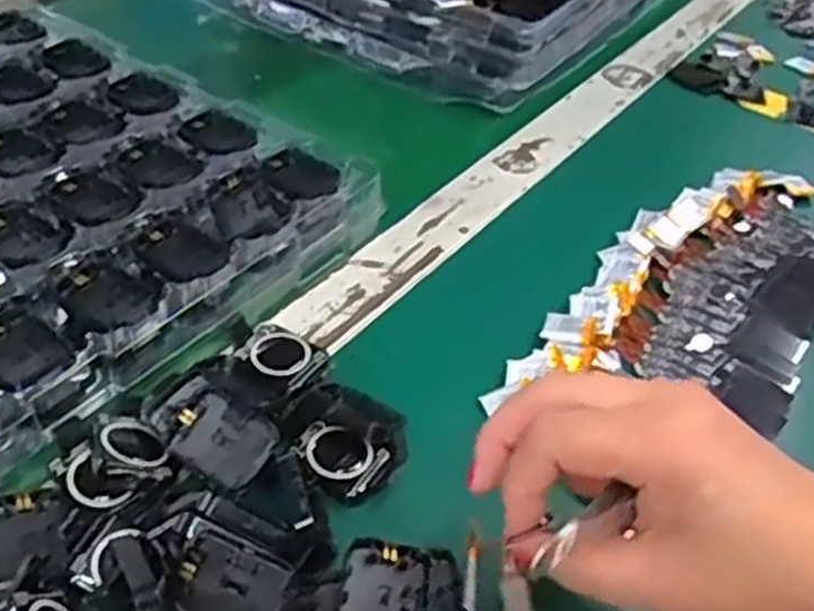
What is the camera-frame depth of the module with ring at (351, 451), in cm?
38.5
